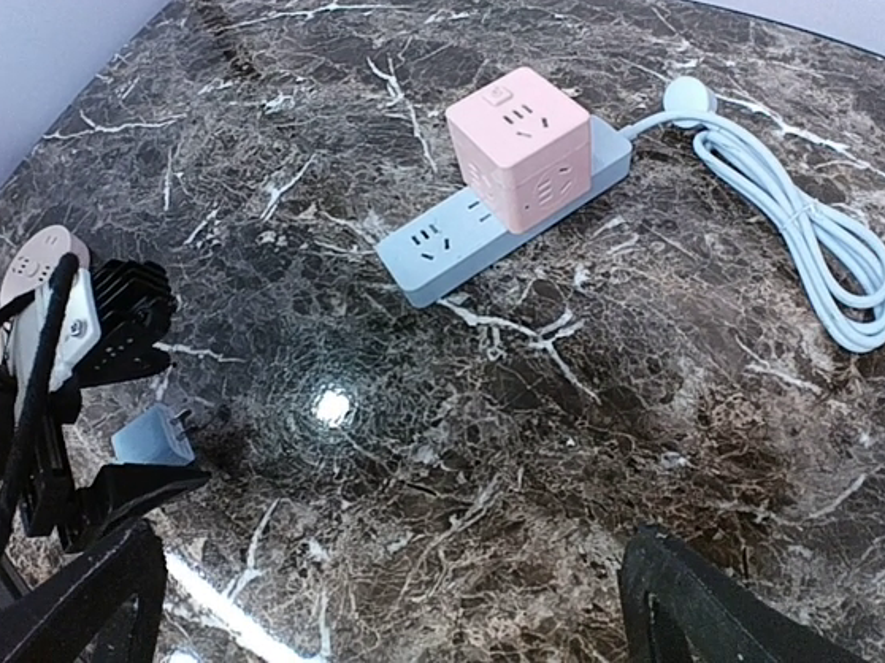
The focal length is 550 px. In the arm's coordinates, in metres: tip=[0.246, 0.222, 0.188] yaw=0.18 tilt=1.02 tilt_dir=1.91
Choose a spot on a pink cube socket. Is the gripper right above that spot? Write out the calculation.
Pink cube socket: pixel (519, 132)
Where the gripper would land: (491, 574)
Offset right in the image ≈ 0.042 m
Offset up in the image ≈ 0.201 m
Image right, in the arm's axes = (cos(yaw), sin(yaw)) = (cos(0.18), sin(0.18)) = (0.984, 0.179)
Image up, in the arm's axes = (-sin(yaw), cos(yaw)) = (-0.179, 0.984)
Move = offset right · image right + offset up · image up = 0.042 · (0.984, 0.179) + 0.201 · (-0.179, 0.984) = (0.005, 0.205) m
New position = tip + move = (0.246, 0.222) + (0.005, 0.205) = (0.251, 0.427) m
Distance to move = √(0.005² + 0.205²) = 0.205 m
Lined up (within 0.02 m)? 0.205 ≥ 0.02, so no
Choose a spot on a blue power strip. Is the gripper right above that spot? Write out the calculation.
Blue power strip: pixel (459, 238)
Where the gripper would land: (491, 574)
Offset right in the image ≈ -0.001 m
Offset up in the image ≈ 0.184 m
Image right, in the arm's axes = (cos(yaw), sin(yaw)) = (cos(0.18), sin(0.18)) = (0.984, 0.179)
Image up, in the arm's axes = (-sin(yaw), cos(yaw)) = (-0.179, 0.984)
Move = offset right · image right + offset up · image up = -0.001 · (0.984, 0.179) + 0.184 · (-0.179, 0.984) = (-0.034, 0.181) m
New position = tip + move = (0.246, 0.222) + (-0.034, 0.181) = (0.212, 0.403) m
Distance to move = √((-0.034)² + 0.181²) = 0.184 m
Lined up (within 0.02 m)? 0.184 ≥ 0.02, so no
